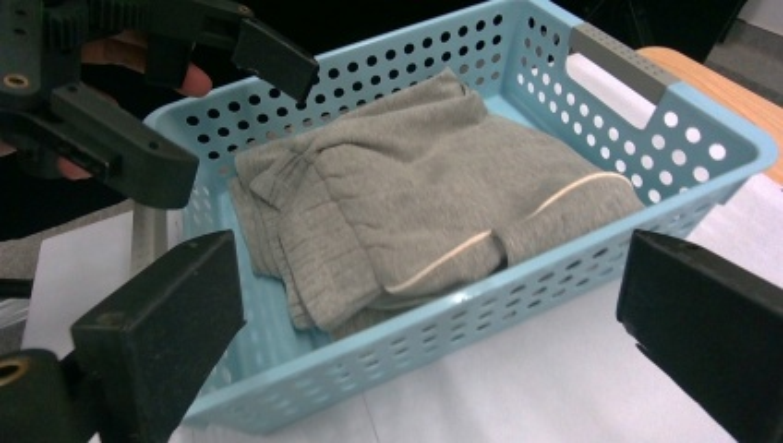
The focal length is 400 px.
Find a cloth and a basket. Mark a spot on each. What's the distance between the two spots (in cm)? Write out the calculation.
Cloth: at (407, 198), depth: about 22.5 cm
Basket: at (689, 152), depth: about 21.0 cm
Difference in the image plane: about 15.1 cm
Depth difference = 22.5 - 21.0 = 1.5 cm
Straight-line distance = sqrt(difference in the image plane^2 + depth difference^2) = sqrt(15.1^2 + 1.5^2) = 15.2 cm
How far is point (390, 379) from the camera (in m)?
0.213
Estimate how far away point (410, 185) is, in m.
0.245
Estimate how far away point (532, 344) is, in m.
0.219
